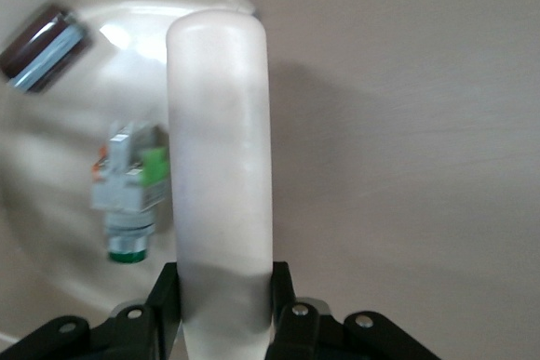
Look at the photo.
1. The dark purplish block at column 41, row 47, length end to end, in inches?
Approx. 2.3 inches
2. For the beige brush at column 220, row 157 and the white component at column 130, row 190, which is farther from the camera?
The white component
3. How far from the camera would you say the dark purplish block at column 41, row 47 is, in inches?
Approx. 8.5 inches
